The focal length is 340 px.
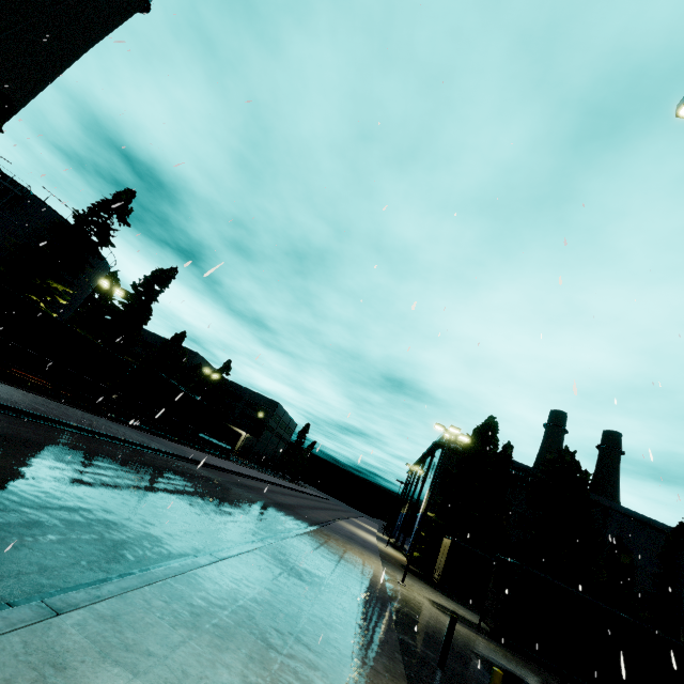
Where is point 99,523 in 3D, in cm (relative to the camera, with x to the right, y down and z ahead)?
(-574, 430, 811)

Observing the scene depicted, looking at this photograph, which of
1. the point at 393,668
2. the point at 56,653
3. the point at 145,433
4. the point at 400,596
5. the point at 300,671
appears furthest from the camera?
the point at 145,433

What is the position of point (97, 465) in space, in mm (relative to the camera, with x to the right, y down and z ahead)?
(-9272, 4687, 12984)

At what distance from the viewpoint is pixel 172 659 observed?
4.45 m

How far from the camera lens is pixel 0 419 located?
491 inches

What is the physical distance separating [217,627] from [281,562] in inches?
248

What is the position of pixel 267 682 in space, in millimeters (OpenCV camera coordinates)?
(-1078, 4942, 4965)

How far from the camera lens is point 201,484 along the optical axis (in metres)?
20.3

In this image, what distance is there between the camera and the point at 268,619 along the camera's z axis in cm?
693

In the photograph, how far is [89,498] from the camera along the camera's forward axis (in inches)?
365

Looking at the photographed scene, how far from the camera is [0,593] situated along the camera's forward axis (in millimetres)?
4492

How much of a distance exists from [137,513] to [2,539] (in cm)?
474

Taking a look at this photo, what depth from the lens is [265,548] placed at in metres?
12.1

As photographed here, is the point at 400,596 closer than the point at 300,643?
No

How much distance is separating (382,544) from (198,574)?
137 ft

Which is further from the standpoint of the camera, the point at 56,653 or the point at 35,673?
the point at 56,653

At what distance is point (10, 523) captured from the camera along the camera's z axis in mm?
6215

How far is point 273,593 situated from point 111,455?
38.2 ft

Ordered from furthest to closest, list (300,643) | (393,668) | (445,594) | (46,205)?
1. (46,205)
2. (445,594)
3. (393,668)
4. (300,643)

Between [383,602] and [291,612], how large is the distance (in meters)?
7.09

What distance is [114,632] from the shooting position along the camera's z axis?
441cm

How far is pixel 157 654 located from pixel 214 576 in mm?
3493

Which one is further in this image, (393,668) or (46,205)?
(46,205)
